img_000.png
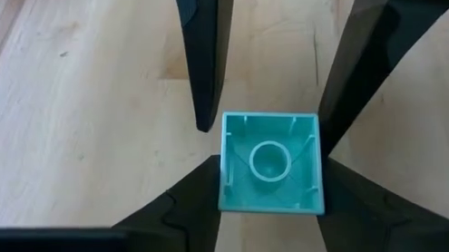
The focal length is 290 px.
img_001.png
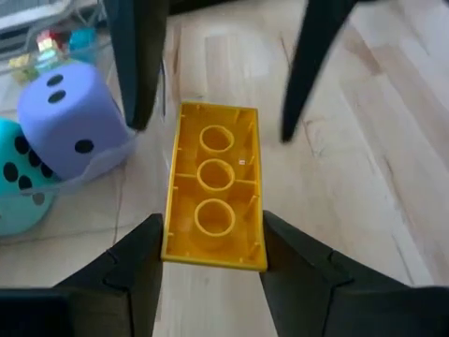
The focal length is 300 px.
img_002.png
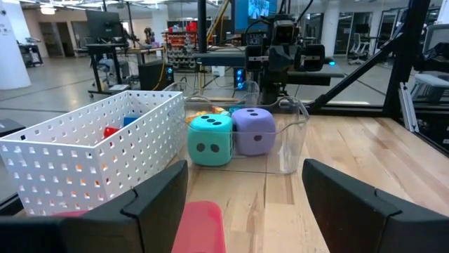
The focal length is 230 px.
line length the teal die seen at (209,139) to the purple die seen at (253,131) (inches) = 3.7
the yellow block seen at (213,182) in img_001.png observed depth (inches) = 4.4
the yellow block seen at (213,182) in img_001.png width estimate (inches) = 1.2
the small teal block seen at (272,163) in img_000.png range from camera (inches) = 3.7
